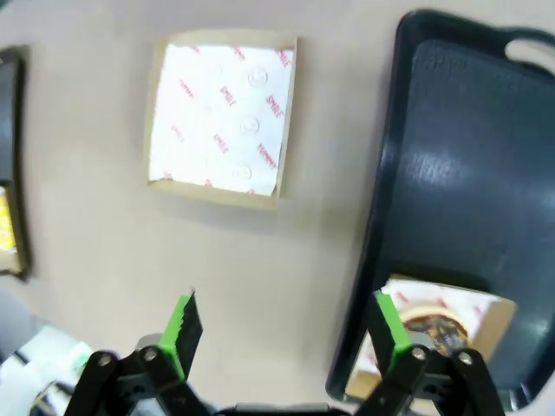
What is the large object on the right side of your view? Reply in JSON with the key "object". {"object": "dark plastic tray with a handle opening"}
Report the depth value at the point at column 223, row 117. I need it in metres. Around 0.273m
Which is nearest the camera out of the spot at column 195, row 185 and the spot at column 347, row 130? The spot at column 347, row 130
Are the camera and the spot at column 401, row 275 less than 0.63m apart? Yes
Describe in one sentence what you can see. A light-coloured surface holds a square cardboard box or tray lined with white paper printed in red, beside a dark tray with a similar paper-lined box holding round food, with black and green gripper fingers at the bottom.
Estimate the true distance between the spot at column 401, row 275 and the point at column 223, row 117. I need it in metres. Around 0.217m
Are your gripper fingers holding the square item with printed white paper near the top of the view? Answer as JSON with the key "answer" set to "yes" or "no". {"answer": "no"}
